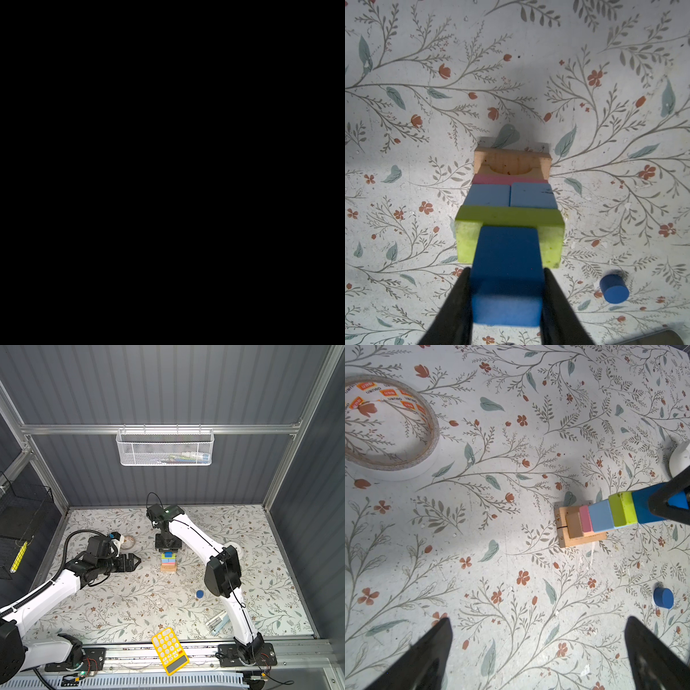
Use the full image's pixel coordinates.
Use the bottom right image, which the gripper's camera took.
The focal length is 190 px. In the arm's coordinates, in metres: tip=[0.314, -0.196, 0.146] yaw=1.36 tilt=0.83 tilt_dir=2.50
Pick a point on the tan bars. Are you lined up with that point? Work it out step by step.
Tan bars: at (572, 527)
Spot straight below the gripper: (485, 599)
Error right in the picture ≈ 0.099 m
Error up in the picture ≈ 0.077 m
Picture right, in the arm's axes = (cos(yaw), sin(yaw)) = (cos(1.36), sin(1.36)) = (0.209, 0.978)
Picture up, in the arm's axes = (-sin(yaw), cos(yaw)) = (-0.978, 0.209)
Move = error right × picture right + error up × picture up = 0.099 × (0.209, 0.978) + 0.077 × (-0.978, 0.209) = (-0.055, 0.113) m
New position = tip + move = (0.314, -0.196) + (-0.055, 0.113) = (0.259, -0.083) m
Length of the move = √((-0.055)² + 0.113²) = 0.126 m
Lined up (within 0.02 m)? 0.126 ≥ 0.02, so no
